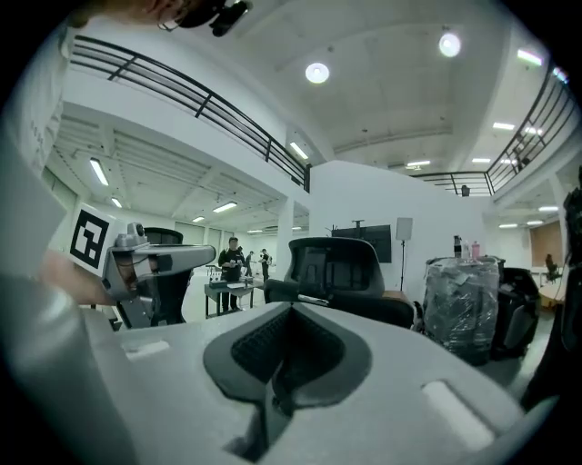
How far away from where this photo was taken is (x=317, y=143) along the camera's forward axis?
4.52 m

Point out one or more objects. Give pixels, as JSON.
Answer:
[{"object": "chair", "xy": [336, 264]}]

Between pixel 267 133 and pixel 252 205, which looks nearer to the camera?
pixel 267 133

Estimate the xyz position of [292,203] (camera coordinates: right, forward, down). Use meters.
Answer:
(-0.021, 2.925, -0.606)

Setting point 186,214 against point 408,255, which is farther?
point 186,214

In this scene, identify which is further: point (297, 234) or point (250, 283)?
point (297, 234)

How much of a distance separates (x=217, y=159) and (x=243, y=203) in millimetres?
2292

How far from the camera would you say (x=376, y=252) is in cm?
221.4

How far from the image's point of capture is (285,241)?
2.73 meters

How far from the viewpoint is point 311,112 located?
4117 millimetres

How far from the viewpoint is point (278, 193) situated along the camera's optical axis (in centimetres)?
271.9

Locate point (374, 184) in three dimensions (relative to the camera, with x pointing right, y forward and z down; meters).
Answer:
(1.766, 2.668, -1.031)

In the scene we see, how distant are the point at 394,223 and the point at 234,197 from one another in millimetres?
3786

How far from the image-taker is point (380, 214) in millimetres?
2498

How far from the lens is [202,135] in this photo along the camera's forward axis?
142.8 cm

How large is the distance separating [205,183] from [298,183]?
7.430 ft

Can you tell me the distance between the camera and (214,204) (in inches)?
152.16

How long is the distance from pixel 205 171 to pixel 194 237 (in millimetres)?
4675
